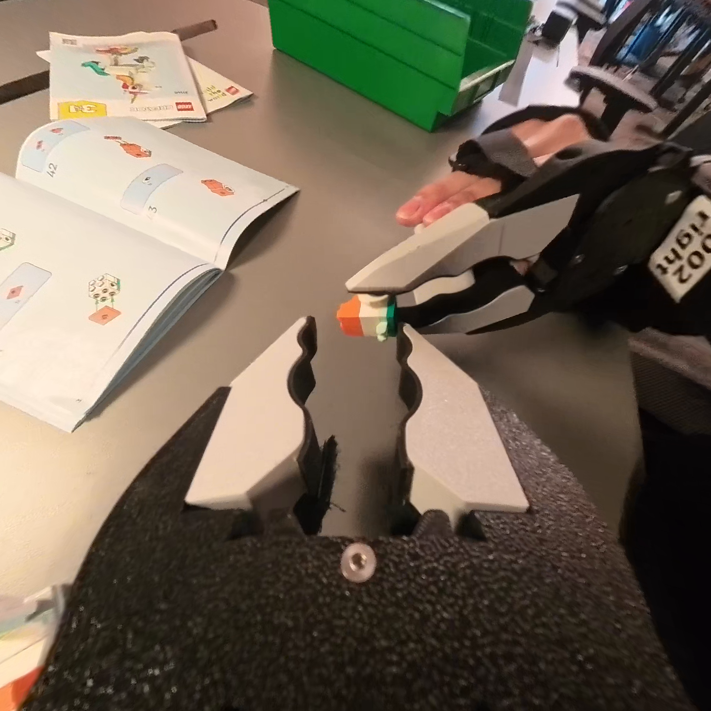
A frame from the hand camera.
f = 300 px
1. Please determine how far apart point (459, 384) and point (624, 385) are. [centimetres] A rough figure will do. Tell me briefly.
Measured in 3D, the distance from point (459, 384) to point (624, 385) is 23 cm.
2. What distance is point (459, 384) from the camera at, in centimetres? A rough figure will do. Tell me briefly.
The distance from the camera to point (459, 384) is 10 cm.
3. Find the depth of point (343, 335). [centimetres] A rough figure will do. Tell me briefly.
Point (343, 335) is at a depth of 21 cm.
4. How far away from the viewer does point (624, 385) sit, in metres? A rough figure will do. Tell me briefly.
The camera is separated from point (624, 385) by 0.23 m.
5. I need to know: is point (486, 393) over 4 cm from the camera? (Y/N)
Y
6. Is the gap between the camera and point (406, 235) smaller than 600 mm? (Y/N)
Y
